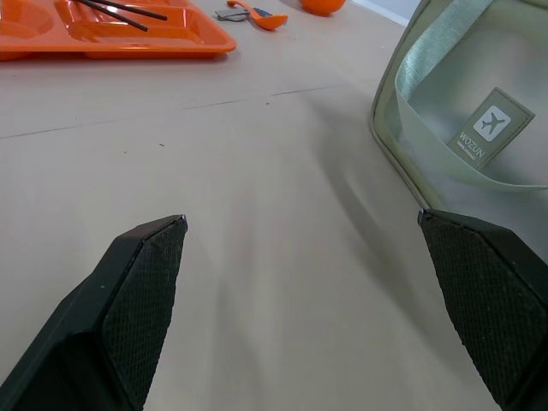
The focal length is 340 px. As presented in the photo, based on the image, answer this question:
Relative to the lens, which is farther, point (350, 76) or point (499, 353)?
point (350, 76)

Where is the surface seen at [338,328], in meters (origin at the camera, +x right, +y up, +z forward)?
(0.032, -0.065, 0.176)

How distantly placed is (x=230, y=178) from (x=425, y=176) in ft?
0.502

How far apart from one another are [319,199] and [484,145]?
119mm

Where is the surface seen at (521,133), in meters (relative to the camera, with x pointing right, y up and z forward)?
(0.154, 0.045, 0.211)

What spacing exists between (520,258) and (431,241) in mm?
32

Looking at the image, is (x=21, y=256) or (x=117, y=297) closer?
(x=117, y=297)

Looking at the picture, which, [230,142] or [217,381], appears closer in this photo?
[217,381]

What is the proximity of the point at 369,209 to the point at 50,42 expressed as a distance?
0.986 feet

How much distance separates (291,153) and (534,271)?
0.232 metres

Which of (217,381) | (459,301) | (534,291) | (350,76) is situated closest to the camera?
(534,291)

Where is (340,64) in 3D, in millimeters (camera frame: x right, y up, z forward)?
(89, 199, 476)

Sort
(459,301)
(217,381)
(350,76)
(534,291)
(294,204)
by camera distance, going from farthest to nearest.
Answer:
(350,76), (294,204), (217,381), (459,301), (534,291)

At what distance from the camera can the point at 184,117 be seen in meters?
0.288

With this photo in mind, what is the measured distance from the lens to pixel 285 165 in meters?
0.271

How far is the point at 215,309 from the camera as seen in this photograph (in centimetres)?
16.9

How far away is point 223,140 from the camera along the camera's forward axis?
0.900ft

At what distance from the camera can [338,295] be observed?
19.2cm

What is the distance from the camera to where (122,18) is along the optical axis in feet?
1.186

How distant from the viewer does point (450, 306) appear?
0.284 ft

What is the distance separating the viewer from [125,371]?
0.063 metres

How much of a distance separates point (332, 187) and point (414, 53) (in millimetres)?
119

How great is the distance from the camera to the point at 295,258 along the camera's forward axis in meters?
0.206
